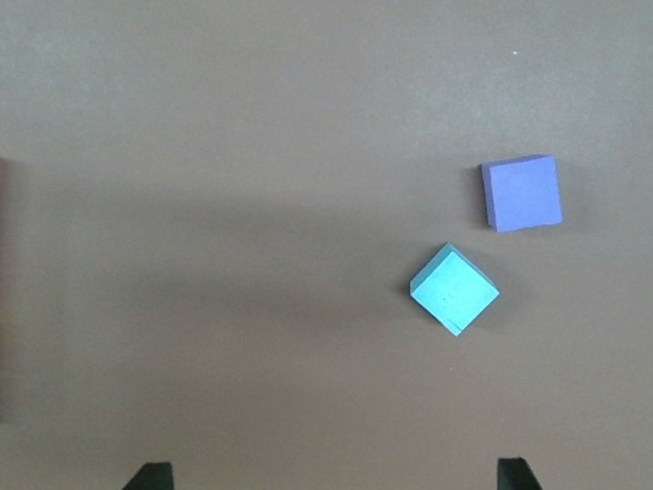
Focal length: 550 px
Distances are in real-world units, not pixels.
Question: Tell me the distance between the point at (534, 175) and the point at (277, 87). Use a full sentence.
Answer: The estimated distance from the point at (277, 87) to the point at (534, 175) is 26.5cm.

Question: What distance separates the point at (37, 246) from the camera? Use a full sentence.
Answer: Looking through the camera, the point at (37, 246) is about 62.8cm away.

Question: Is the point at (534, 175) further away from the camera than the point at (446, 404)?
Answer: no

Question: In this picture, how far from the camera is the point at (277, 87)? Use a full sentence.
Answer: The range from the camera to the point at (277, 87) is 56.1cm.

Question: How far off is the point at (301, 283) from whoever took this picture? Use a full sentence.
Answer: Seen from the camera, the point at (301, 283) lies at a depth of 58.9cm.

Question: depth from camera for the point at (281, 443)
Use a full sentence.
Answer: The point at (281, 443) has a depth from the camera of 62.0cm.

Question: If I'm looking through this camera, how far away is the point at (436, 168)? Use a full sentence.
Answer: In this image, the depth of the point at (436, 168) is roughly 54.9cm.

Question: What's the 3D distance the point at (436, 168) to the point at (301, 283)? Use a full sentence.
Answer: Taking depth into account, the point at (436, 168) and the point at (301, 283) are 18.5cm apart.

